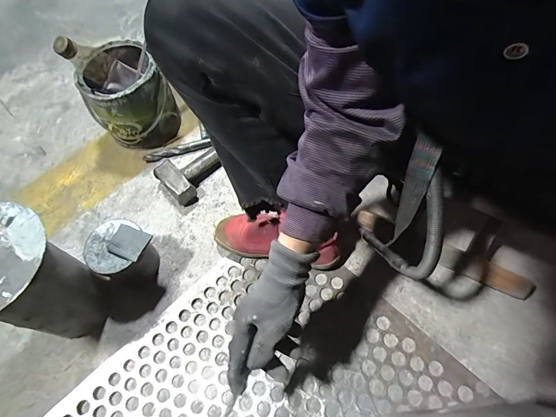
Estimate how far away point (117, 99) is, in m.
0.598
